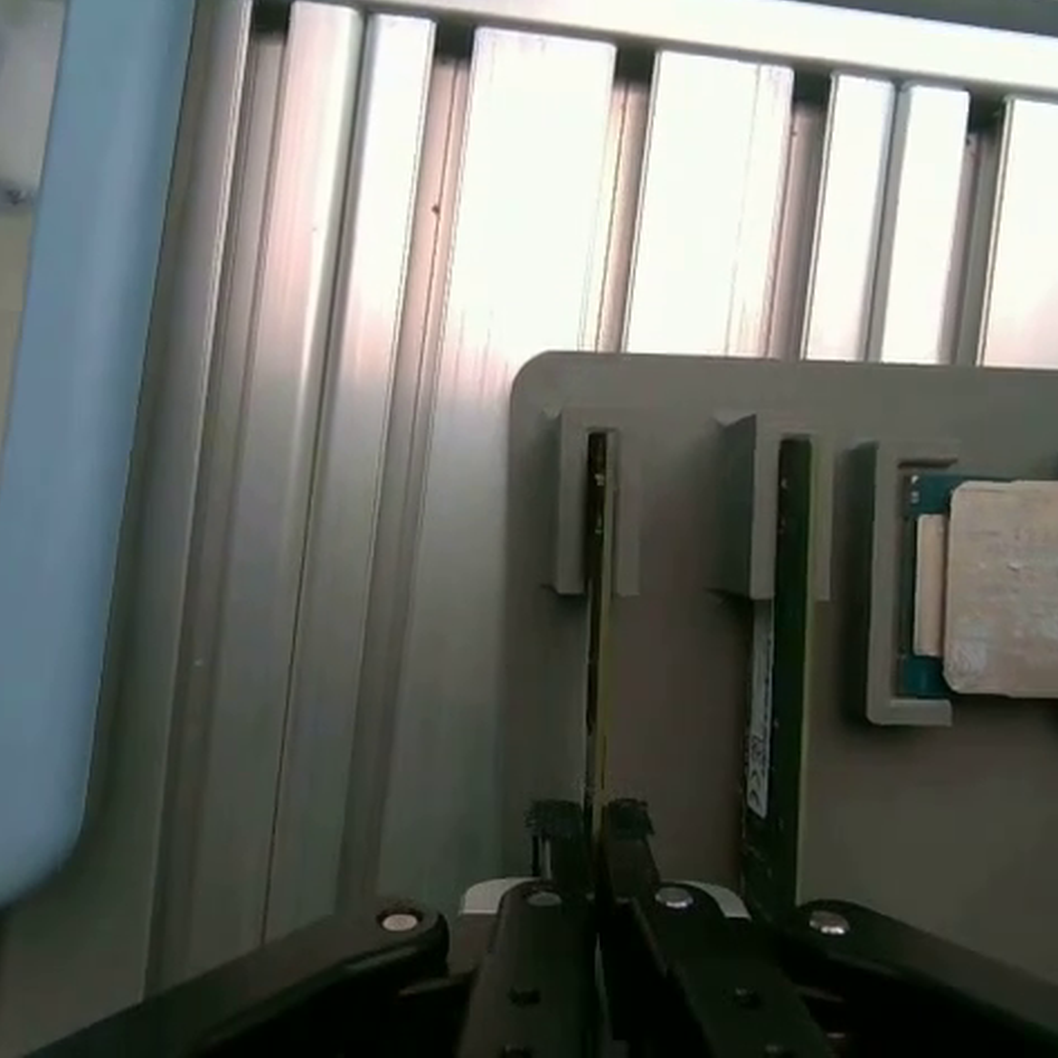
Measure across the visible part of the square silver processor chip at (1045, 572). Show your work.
Actual span ≈ 4.3 cm
Edge pixels: (1039, 695), (1051, 481)
Span in the image = √((1051 − 1039)² + (695 − 481)²) = 214 px
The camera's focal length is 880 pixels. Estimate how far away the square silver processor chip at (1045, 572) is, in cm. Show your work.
Distance = focal length × actual span / span in the image = 880 × 4.3 / 214 = 17.7 cm
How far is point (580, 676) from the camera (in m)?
0.188
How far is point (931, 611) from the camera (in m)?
0.176
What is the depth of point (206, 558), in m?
0.192
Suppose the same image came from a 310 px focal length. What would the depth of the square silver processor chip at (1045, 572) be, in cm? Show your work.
Distance = focal length × actual span / span in the image = 310 × 4.3 / 214 = 6.2 cm
